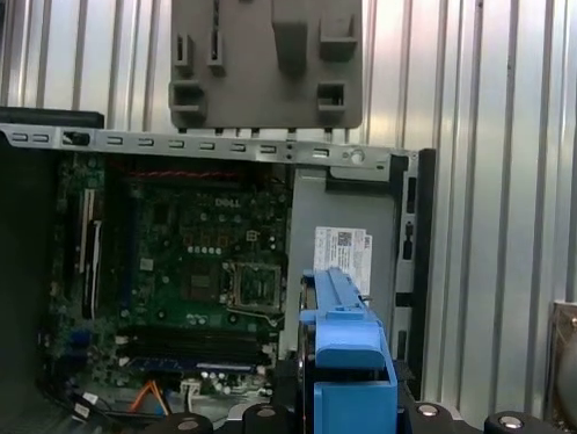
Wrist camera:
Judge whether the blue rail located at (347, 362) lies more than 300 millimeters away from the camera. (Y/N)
N.
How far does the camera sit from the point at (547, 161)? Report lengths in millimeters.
499 millimeters.
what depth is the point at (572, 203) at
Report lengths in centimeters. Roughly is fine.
50 centimeters.
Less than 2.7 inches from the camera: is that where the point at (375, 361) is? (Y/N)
N.
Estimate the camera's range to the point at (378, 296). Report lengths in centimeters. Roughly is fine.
34 centimeters.
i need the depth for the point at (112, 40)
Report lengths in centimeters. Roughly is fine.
51 centimeters.
